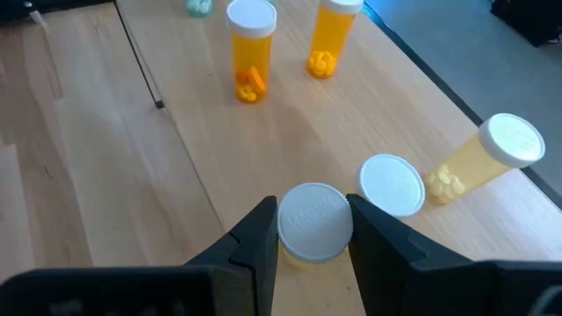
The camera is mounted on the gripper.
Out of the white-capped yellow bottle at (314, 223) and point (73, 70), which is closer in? Closer: the white-capped yellow bottle at (314, 223)
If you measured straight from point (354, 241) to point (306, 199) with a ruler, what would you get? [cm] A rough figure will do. Straight line: 2 centimeters.
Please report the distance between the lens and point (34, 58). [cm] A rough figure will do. 38 centimeters or so.
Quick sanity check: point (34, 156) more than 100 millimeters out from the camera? Yes
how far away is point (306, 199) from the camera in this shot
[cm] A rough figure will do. Approximately 10 centimeters.
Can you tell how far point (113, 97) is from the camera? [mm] It's 361 millimeters away.
